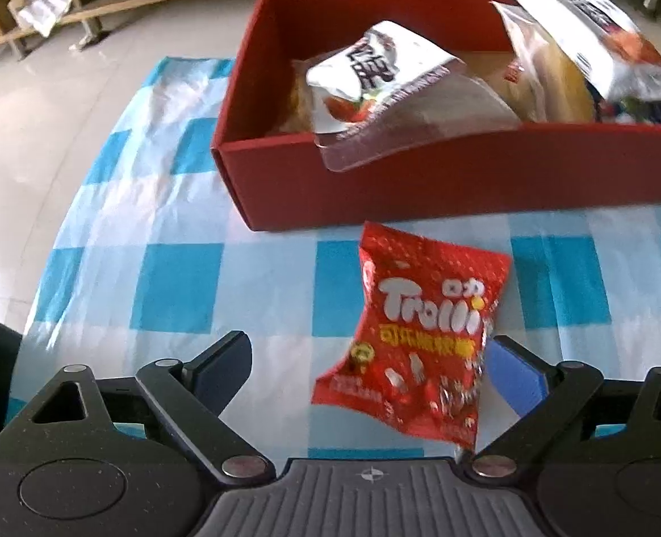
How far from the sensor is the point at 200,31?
33.08 inches

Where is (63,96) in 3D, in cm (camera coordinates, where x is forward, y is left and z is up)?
(83.9, 67.7, 40.8)

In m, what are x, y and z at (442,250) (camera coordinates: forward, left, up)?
(0.211, -0.057, 0.009)

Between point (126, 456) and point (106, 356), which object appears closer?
point (126, 456)

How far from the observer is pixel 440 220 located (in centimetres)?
23.4

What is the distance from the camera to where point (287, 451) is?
0.620 ft

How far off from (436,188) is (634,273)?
0.430 feet

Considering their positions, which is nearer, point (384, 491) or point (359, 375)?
point (384, 491)

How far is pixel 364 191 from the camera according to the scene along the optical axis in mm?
214

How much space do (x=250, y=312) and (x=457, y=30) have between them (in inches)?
10.72

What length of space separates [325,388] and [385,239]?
0.261ft

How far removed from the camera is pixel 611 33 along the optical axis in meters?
0.177

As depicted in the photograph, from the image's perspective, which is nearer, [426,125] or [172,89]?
[426,125]

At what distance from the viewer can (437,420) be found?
17.4cm

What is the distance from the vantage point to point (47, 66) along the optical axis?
940mm

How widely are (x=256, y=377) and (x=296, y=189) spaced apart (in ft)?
0.317

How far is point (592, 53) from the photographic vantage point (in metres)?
0.180
